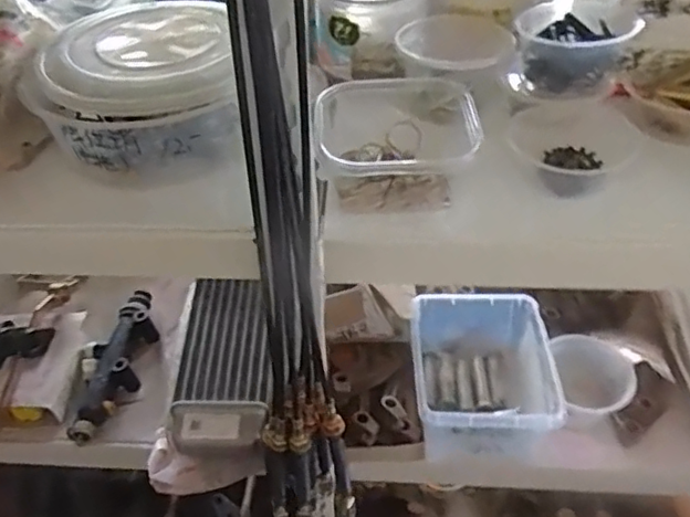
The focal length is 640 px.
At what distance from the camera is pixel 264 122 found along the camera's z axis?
18.62 inches

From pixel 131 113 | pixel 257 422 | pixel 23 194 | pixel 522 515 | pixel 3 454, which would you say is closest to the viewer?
pixel 131 113

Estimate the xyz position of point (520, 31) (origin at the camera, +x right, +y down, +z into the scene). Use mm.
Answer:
(168, -218, 647)

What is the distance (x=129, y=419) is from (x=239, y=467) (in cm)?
19.6

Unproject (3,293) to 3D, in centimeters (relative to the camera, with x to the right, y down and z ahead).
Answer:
(-54.2, 5.7, 98.8)

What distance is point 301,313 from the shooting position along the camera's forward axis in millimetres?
616

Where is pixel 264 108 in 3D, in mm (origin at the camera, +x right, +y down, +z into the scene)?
(-58, -106, 464)

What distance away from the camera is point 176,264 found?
1.910 ft

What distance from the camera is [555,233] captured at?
57.7 centimetres

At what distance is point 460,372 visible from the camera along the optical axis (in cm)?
87.9

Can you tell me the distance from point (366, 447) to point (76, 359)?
42.6 cm

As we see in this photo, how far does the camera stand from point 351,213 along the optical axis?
0.582m

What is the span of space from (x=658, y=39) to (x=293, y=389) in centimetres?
50.5

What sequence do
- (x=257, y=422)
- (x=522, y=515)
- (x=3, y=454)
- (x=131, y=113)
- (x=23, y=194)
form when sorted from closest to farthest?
(x=131, y=113), (x=23, y=194), (x=257, y=422), (x=3, y=454), (x=522, y=515)

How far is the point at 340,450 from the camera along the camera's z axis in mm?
725

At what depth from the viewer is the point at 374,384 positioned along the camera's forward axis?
82.6cm

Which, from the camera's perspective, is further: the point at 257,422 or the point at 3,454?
the point at 3,454

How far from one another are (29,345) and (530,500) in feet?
2.675

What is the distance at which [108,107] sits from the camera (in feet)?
1.852

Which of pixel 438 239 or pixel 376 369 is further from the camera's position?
pixel 376 369

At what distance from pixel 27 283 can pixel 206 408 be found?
43.9 centimetres

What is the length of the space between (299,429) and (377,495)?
0.457 m
